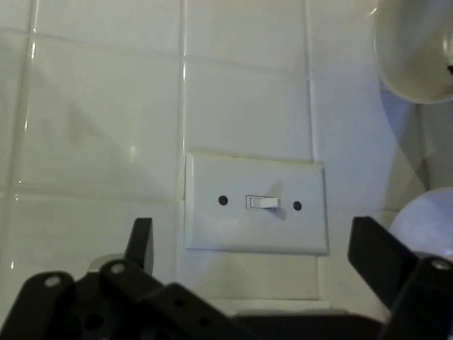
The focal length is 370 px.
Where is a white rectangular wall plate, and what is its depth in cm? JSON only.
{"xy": [207, 227], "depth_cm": 26.0}
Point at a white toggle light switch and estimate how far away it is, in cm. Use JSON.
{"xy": [263, 203], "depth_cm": 27.3}
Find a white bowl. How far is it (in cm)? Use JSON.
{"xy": [400, 75], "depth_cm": 29.5}
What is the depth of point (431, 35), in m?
0.30
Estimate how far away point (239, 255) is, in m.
0.27
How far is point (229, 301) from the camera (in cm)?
25.9
